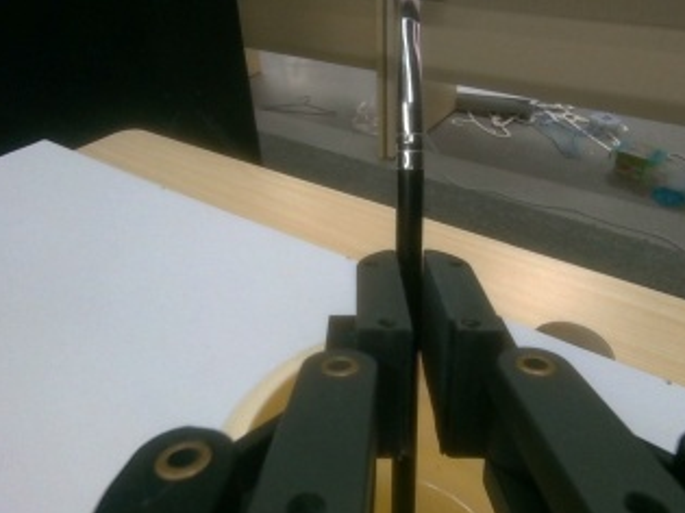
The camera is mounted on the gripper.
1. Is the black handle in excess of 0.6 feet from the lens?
No
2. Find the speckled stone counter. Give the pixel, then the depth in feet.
No speckled stone counter in this image
